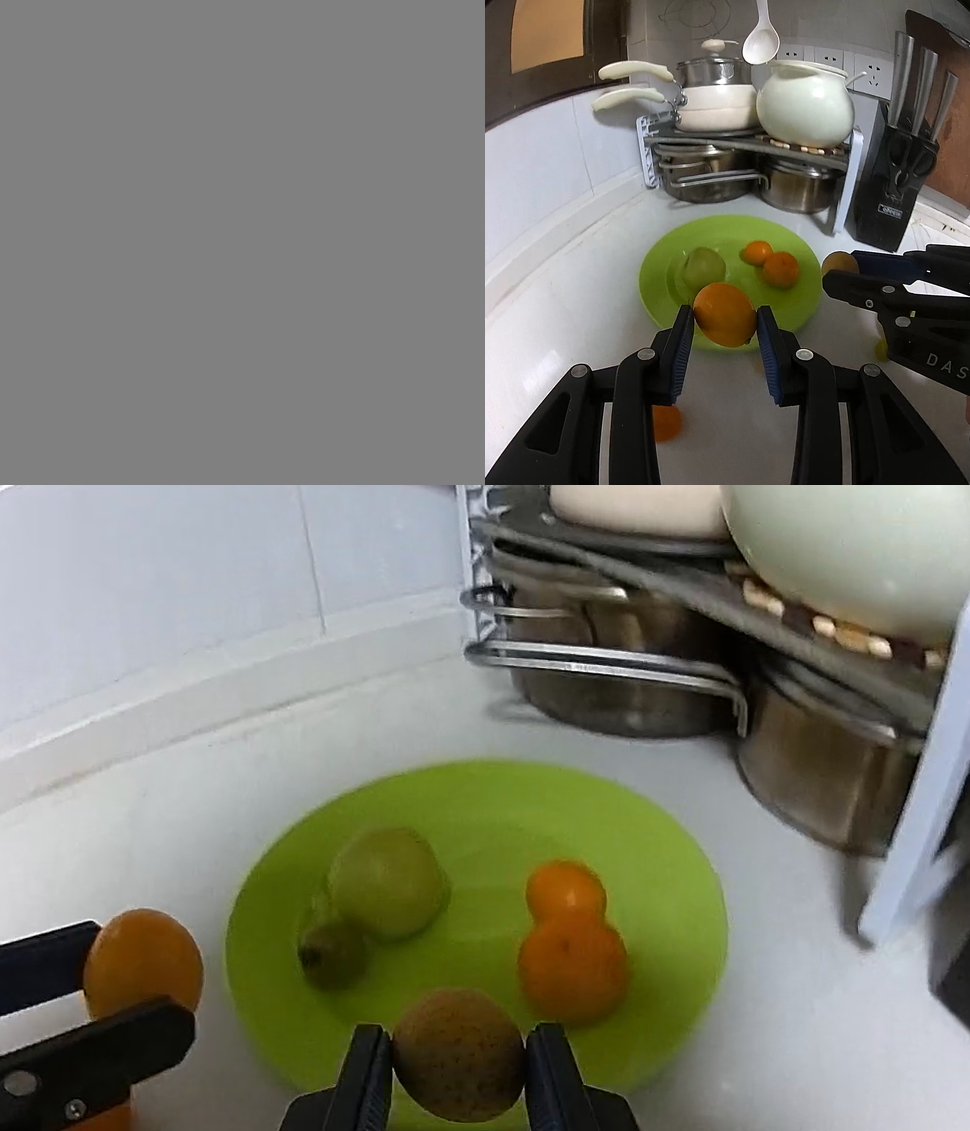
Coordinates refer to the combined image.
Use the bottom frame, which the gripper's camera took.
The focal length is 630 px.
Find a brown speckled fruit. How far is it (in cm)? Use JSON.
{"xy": [461, 1052], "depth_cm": 11.3}
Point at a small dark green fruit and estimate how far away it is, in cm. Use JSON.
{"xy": [331, 950], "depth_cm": 24.7}
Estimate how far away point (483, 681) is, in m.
0.48
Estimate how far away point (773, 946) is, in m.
0.26
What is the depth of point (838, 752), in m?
0.27
